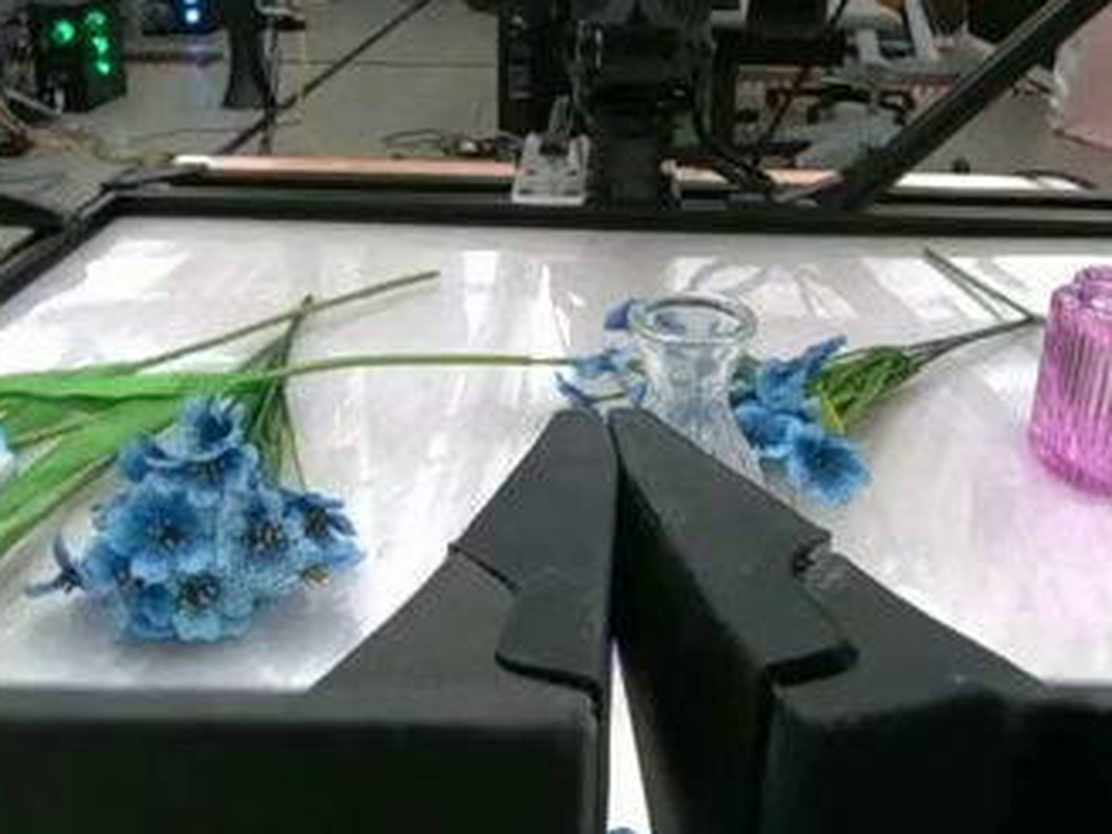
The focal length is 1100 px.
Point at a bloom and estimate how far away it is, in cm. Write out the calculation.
Location: (161, 530)
Endpoints: (103, 533), (211, 533)
Apparent span = 211 - 103 = 108 px
True span ~ 3.5 cm
Depth = focal length * true span / apparent span = 1100 * 3.5 / 108 = 35.6 cm
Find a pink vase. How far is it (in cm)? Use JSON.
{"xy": [1100, 408], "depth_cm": 42.9}
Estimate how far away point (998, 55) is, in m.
0.71
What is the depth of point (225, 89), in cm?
515.6
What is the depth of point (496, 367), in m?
0.56
